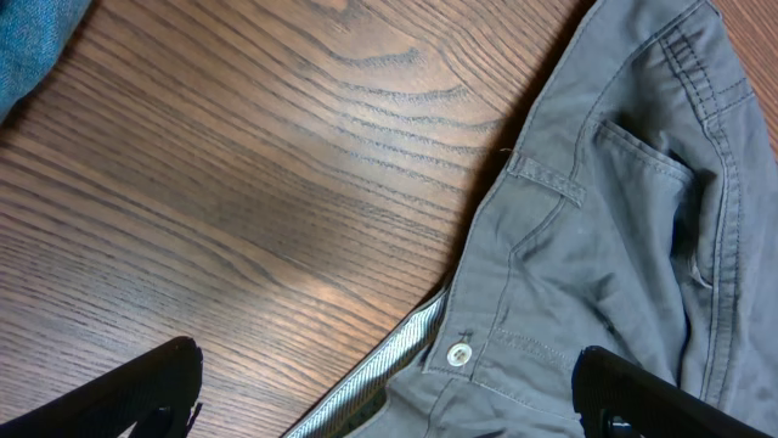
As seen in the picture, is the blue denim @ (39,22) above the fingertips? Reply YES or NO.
YES.

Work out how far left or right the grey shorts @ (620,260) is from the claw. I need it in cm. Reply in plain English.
The side-to-side move that centers the gripper on the grey shorts @ (620,260) is 14.6 cm right.

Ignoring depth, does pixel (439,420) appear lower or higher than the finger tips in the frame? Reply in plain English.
Pixel (439,420) is lower in the frame.

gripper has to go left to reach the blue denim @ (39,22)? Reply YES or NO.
YES

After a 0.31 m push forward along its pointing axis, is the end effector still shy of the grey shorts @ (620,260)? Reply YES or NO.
NO

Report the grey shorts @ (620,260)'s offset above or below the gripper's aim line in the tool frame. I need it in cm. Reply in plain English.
The TCP, moving up or down in gripper coordinates to center on the grey shorts @ (620,260), needs to go 6.0 cm down.

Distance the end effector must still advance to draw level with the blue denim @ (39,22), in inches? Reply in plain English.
The axial distance from the jaws to the blue denim @ (39,22) is 3.0 in.

